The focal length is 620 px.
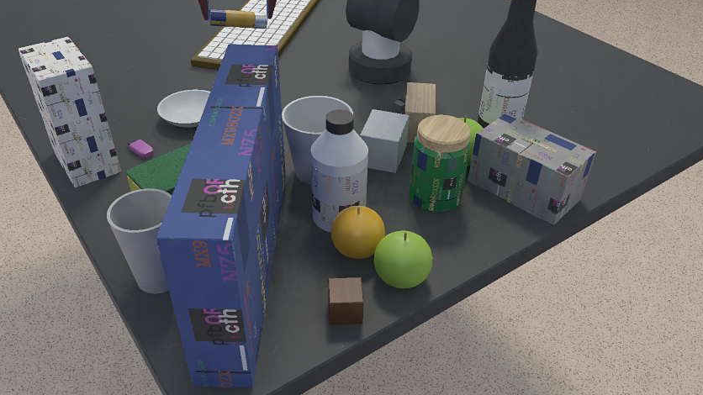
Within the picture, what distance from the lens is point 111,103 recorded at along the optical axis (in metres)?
0.945

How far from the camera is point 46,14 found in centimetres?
118.8

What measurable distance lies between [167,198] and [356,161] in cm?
20.1

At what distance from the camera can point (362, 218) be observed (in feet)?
2.202

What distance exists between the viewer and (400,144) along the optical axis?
2.674 feet

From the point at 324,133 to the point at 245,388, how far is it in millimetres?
277

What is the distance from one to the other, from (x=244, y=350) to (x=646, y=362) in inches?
54.88

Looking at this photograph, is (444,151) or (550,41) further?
(550,41)

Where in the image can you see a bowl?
[183,107]

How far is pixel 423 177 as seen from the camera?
73.3cm

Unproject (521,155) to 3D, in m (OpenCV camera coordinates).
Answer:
(0.200, -0.050, 0.733)

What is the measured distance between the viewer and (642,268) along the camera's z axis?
73.28 inches

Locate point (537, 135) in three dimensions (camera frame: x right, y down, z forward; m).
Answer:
(0.227, -0.075, 0.764)

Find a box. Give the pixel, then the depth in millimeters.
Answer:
(385, 139), 795 millimeters

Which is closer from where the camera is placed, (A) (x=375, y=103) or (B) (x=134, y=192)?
(B) (x=134, y=192)

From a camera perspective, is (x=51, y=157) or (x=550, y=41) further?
(x=550, y=41)

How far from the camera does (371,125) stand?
819mm

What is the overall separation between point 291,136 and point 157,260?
8.94 inches

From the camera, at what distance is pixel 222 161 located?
523mm
